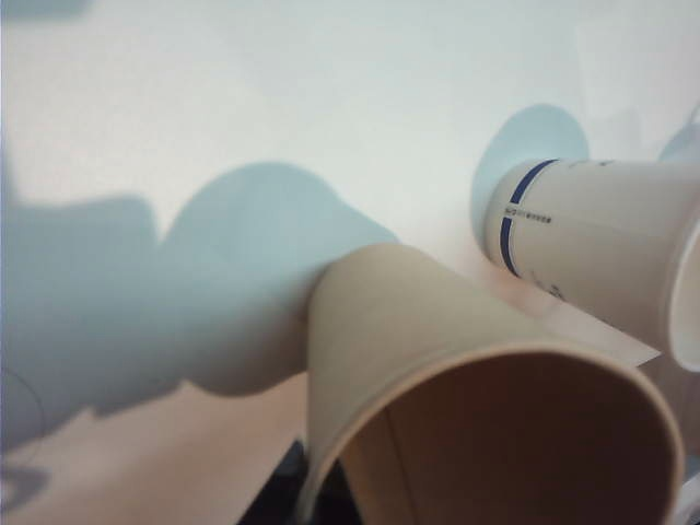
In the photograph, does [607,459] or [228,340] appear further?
[228,340]

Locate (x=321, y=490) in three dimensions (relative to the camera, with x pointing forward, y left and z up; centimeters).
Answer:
(8.1, 0.6, -3.7)

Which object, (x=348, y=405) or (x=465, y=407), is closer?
(x=348, y=405)

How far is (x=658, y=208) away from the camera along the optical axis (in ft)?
0.503

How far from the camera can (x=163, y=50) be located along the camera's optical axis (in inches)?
5.23

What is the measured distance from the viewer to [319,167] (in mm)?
167

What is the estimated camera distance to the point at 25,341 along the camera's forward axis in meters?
0.136

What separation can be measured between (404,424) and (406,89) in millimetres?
114

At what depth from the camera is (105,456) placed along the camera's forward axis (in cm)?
15.8

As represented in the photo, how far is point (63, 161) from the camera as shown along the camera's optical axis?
0.421ft

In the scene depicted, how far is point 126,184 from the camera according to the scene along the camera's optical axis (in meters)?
0.138

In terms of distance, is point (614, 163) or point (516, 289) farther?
point (516, 289)

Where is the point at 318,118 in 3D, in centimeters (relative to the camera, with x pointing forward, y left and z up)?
(16.2, 1.3, 4.7)

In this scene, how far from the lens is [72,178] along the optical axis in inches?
5.14

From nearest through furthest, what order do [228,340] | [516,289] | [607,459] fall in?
[607,459]
[228,340]
[516,289]

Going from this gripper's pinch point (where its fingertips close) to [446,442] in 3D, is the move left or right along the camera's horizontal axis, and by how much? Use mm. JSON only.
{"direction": "right", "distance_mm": 35}

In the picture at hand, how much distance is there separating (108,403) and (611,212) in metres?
0.172

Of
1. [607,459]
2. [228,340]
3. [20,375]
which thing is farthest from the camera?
[228,340]

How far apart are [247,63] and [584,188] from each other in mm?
123

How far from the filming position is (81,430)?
151mm

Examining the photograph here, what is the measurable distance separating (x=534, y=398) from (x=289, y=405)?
0.096m

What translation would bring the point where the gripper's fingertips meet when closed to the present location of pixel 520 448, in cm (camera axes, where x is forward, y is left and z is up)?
(3.5, -5.1, -1.0)

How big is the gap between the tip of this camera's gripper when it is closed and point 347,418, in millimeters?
18

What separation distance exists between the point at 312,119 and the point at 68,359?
0.102 m

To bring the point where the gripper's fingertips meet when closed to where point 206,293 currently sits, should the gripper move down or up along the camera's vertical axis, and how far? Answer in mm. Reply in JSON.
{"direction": "up", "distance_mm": 28}

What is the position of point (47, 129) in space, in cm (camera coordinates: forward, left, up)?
(12.4, 7.8, 3.4)

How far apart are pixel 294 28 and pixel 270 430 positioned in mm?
140
